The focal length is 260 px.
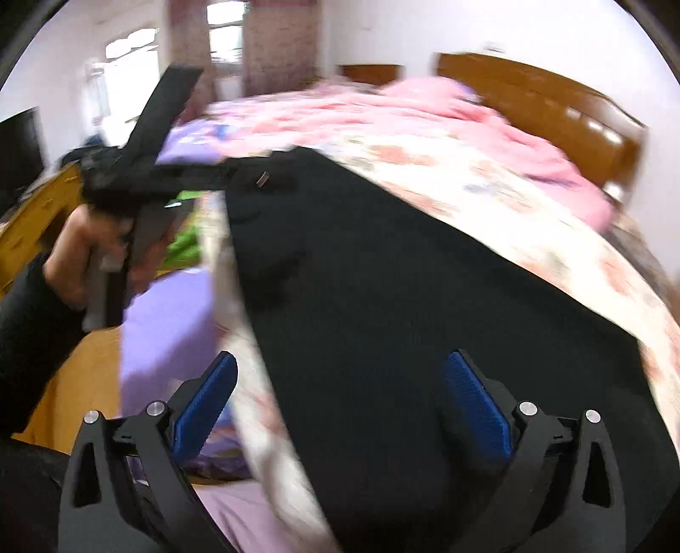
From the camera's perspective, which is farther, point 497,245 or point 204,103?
point 204,103

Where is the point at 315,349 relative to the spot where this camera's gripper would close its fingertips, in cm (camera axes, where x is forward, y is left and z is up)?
(6.3, 2.1, -1.4)

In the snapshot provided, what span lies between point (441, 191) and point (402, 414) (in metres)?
0.334

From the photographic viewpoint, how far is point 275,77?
3150 mm

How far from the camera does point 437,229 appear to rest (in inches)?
11.12

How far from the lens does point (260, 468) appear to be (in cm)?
13.1

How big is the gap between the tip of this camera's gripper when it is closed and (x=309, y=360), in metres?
0.065

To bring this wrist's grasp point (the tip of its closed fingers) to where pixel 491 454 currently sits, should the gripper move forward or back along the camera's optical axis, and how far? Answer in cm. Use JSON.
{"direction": "back", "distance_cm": 7.1}

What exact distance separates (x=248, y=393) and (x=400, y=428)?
0.354 feet

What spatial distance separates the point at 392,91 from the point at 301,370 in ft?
6.094

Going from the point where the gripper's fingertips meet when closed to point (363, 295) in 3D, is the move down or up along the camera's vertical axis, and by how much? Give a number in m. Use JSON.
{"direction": "up", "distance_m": 0.025}

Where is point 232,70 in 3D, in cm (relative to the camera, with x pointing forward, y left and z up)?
(278.9, 169.5, 326.8)

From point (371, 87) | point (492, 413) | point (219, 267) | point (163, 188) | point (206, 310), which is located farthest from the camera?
point (371, 87)

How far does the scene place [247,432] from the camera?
0.149m

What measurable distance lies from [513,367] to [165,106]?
0.326 m

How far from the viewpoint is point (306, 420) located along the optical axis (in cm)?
15.5

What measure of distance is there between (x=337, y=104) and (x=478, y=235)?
3.577 ft

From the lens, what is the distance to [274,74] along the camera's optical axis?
3.118m

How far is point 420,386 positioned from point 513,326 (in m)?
0.108

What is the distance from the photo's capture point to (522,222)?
0.312 m

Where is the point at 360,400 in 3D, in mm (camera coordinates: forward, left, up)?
(166, -13, -81)

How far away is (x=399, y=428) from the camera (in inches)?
5.90

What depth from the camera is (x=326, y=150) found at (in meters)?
0.468

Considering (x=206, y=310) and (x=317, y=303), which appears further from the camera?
(x=206, y=310)

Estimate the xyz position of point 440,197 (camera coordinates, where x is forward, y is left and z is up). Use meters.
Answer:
(0.355, -0.145, 0.125)

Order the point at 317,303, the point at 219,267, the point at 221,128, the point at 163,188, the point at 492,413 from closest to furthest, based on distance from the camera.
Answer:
the point at 492,413, the point at 163,188, the point at 317,303, the point at 219,267, the point at 221,128
